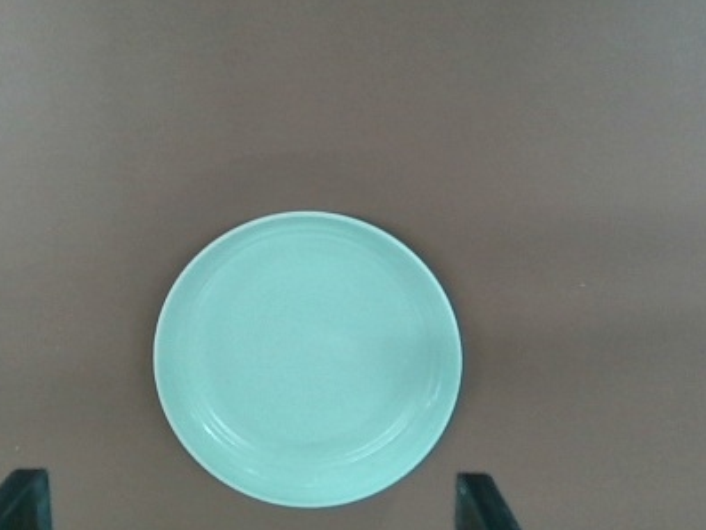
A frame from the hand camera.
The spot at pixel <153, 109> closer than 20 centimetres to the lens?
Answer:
No.
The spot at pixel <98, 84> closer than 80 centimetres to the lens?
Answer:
Yes.
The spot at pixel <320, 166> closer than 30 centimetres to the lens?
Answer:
No.
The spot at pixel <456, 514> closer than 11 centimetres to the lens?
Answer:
No.
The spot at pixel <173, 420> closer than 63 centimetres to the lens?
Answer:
Yes.
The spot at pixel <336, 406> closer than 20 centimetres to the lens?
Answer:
No.
